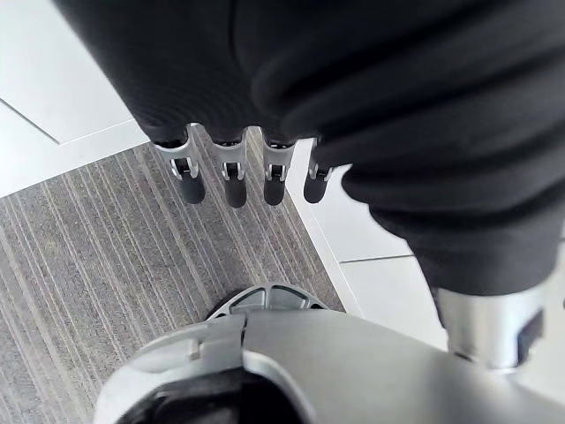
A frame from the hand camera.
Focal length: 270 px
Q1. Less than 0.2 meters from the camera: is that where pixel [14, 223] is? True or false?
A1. False

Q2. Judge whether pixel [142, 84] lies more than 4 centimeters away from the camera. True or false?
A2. True

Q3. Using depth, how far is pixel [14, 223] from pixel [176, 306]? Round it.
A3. It comes to 34 centimeters.

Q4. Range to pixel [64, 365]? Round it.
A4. That's 48 centimeters.

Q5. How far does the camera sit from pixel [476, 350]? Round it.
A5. 8 centimeters from the camera.

